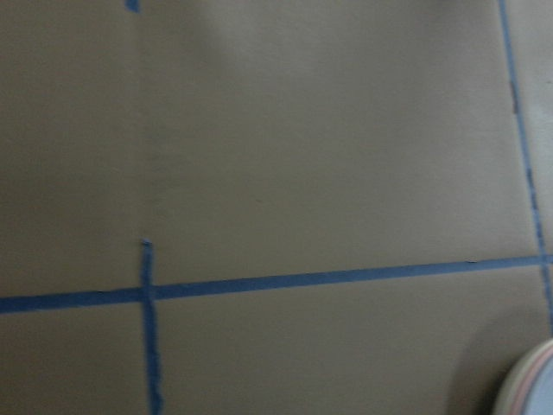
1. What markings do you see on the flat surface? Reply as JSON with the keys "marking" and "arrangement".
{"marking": "tape-like lines", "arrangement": "crossing lines"}
2. Which one is farther, camera-wise: the spot at [533, 208] or the spot at [403, 367]?
The spot at [533, 208] lies farther out.
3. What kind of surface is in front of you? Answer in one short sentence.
It is a flat, plain brownish-grey surface with strips that look like tape on it.
4. The spot at [445, 176] closer than 20 cm to the lens? Write 1 for yes and 0 for no.
0
5. Please tell me the depth of the spot at [277, 401] as seen from the camera.
Around 32.3 cm.
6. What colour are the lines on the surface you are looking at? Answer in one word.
Blue
7. quick q: the spot located at [540, 387] farther from cam than the spot at [133, 60]? Write 1 for yes and 0 for no.
1
